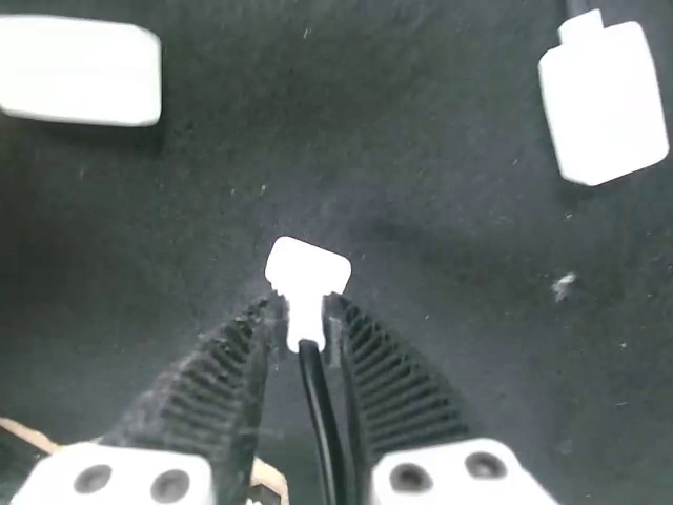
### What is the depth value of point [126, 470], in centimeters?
7.1 centimeters.

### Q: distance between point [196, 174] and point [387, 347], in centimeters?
11.2 centimeters.

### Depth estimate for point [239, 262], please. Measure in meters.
0.195 meters.

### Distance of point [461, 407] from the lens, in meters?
0.089 meters.

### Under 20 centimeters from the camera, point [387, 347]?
Yes.

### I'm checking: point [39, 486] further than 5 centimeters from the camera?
Yes.

